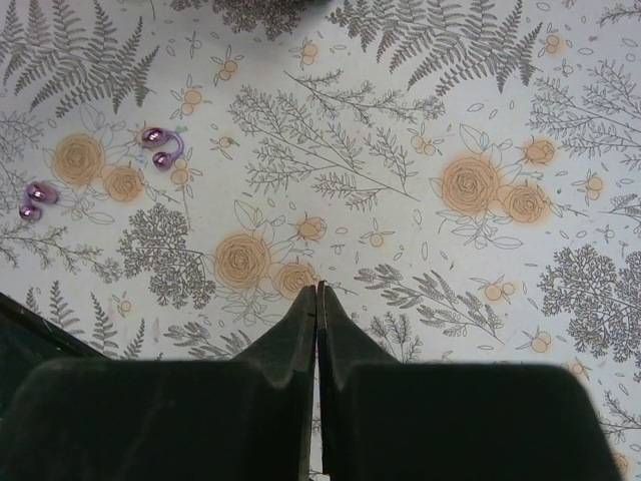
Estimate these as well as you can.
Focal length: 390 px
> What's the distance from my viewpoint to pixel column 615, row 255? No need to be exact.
0.27 m
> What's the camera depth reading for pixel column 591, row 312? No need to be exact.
0.27 m
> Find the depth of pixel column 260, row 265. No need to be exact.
0.28 m
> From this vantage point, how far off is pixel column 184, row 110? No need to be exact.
0.29 m
